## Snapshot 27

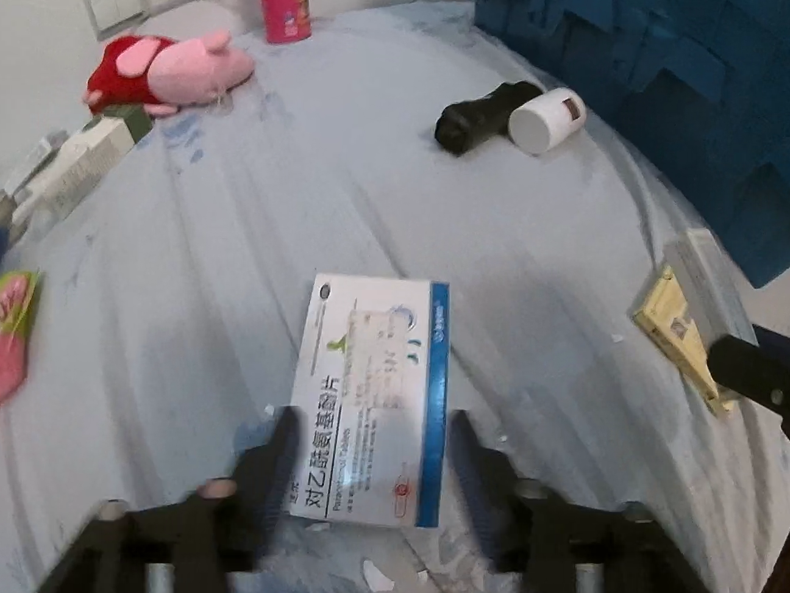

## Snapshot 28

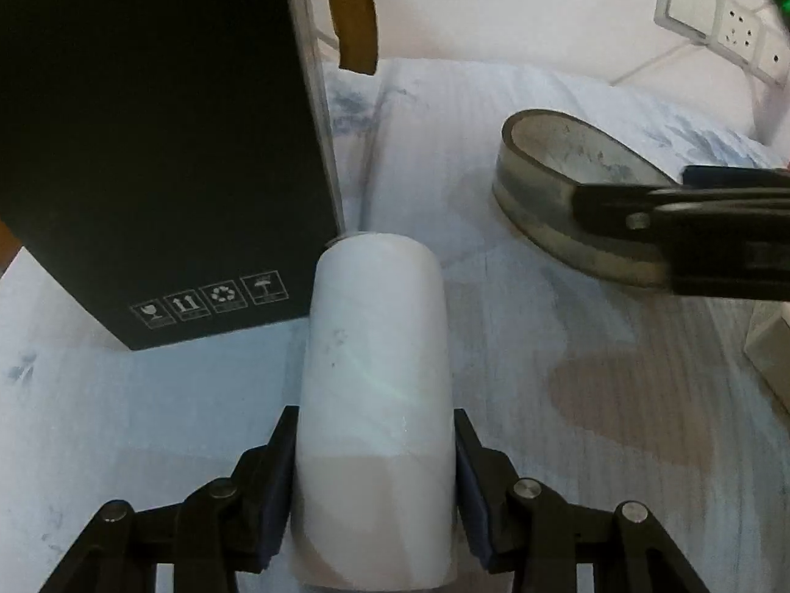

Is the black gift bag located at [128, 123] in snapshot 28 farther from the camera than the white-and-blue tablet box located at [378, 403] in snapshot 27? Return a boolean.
false
